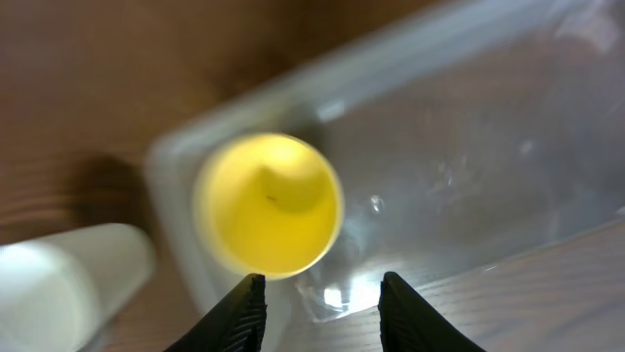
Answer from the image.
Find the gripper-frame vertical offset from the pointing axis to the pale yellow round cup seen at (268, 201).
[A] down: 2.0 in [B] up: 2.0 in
[A] down: 2.0 in

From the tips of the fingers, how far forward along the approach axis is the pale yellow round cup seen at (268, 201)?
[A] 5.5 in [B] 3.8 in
[A] 5.5 in

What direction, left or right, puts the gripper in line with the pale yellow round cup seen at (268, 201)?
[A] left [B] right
[A] left

